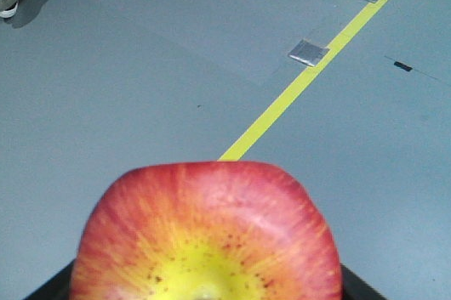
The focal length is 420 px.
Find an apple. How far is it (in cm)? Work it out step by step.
Location: (205, 295)
Endpoints: (71, 282), (340, 282)
Apparent span = 340 − 71 = 269 px
Physical span ≈ 6.3 cm
Distance = focal length × physical span ÷ apparent span = 420 × 6.3 ÷ 269 = 9.8 cm
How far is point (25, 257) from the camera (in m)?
1.289
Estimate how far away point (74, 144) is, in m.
1.504
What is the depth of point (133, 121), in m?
1.534
